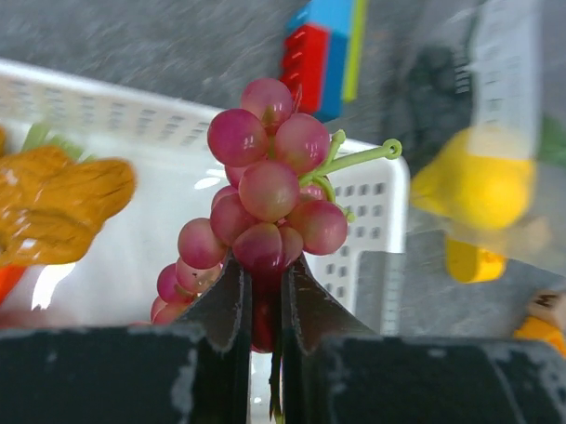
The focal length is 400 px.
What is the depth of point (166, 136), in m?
0.244
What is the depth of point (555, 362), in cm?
3.2
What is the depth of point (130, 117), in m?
0.213
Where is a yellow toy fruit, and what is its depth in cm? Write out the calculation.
Pixel: (472, 189)
Edges: (432, 161), (525, 210)
Size in pixels = √((525 − 432)² + (210 − 161)²) = 105 px
Actual size ≈ 7.0 cm
Depth = focal length × actual size / size in pixels = 400 × 7.0 / 105 = 26.7 cm
